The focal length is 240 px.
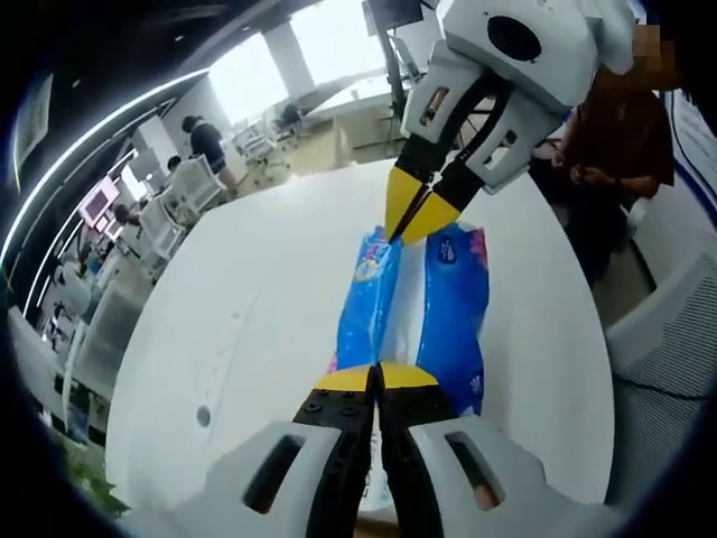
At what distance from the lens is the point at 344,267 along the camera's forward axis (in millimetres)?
398

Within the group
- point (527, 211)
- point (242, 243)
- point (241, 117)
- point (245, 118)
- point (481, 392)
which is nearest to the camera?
point (481, 392)

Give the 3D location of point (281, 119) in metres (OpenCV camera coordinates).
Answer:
(-1.607, -2.586, 3.609)

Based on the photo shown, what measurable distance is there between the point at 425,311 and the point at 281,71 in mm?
5256

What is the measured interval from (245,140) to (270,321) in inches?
165.86

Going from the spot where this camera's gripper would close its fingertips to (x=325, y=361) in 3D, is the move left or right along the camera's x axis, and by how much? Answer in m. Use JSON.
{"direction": "left", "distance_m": 0.056}

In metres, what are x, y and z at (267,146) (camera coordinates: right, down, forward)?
(-1.539, -1.717, 3.061)

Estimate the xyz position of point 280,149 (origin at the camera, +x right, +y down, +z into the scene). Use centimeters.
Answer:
(-149.6, -186.6, 351.7)

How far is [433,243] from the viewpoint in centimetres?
14.7

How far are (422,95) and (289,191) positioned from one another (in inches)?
25.13

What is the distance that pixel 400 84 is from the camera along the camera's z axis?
0.673 meters

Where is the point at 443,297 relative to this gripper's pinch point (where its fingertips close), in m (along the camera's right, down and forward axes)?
(0.044, -0.029, 0.004)

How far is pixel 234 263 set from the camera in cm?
51.0

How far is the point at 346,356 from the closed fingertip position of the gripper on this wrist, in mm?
11

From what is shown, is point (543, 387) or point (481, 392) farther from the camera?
point (543, 387)

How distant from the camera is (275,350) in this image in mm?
326

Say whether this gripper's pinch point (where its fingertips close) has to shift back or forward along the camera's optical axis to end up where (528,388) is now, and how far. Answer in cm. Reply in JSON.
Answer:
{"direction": "forward", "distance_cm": 7.0}

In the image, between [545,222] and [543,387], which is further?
[545,222]

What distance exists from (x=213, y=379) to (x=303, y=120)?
4.476 m

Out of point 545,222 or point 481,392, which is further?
point 545,222

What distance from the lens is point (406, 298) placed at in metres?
0.136

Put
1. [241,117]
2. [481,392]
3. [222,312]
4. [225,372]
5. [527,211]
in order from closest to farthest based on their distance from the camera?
[481,392] < [225,372] < [527,211] < [222,312] < [241,117]

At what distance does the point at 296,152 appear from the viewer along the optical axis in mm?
3419

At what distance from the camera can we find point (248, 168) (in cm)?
331.0

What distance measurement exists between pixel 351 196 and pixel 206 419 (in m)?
0.554

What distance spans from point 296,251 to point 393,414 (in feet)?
1.423

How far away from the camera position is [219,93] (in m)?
3.438
